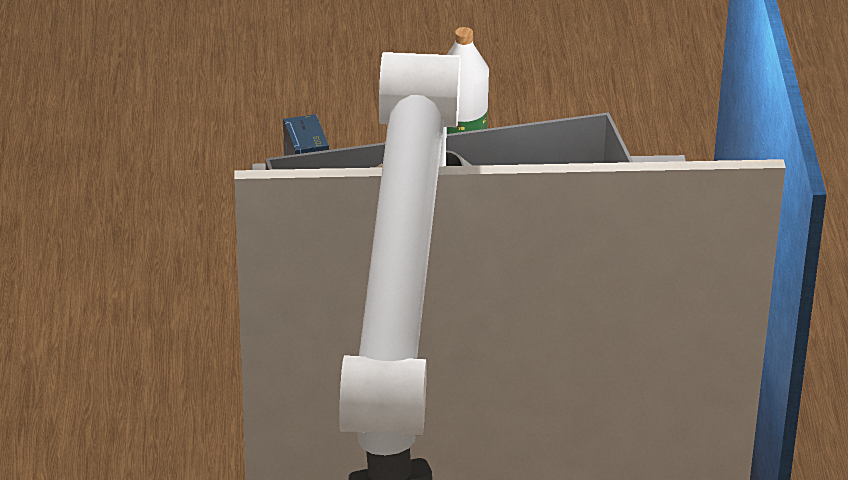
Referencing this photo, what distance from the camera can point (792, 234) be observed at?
430.8 cm

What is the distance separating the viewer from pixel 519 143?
4.871 meters

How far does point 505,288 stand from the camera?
4.213 metres

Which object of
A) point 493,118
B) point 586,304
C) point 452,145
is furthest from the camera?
point 493,118

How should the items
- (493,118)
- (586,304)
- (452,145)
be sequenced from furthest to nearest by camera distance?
(493,118)
(452,145)
(586,304)

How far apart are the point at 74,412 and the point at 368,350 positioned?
7.203 ft

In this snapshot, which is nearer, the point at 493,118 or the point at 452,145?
the point at 452,145

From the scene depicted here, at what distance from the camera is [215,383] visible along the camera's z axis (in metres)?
5.970

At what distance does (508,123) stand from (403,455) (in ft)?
9.607

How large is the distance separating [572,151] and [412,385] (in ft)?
4.037

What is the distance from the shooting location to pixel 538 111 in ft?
22.102

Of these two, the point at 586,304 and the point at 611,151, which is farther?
the point at 611,151

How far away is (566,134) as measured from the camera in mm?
4883

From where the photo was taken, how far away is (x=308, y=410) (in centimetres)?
434.6

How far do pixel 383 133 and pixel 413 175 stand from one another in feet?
8.969

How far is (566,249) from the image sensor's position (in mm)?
4172

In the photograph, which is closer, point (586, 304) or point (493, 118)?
point (586, 304)

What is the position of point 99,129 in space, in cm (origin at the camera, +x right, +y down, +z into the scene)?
(-75.9, -25.9, 666.0)

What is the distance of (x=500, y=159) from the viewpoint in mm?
4883

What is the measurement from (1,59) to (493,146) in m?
2.331

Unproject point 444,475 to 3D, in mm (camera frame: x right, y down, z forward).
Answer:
(32, 368, 4446)

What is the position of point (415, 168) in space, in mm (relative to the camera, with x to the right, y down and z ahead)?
(-12, -99, 3939)

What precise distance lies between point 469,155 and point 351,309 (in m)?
0.709
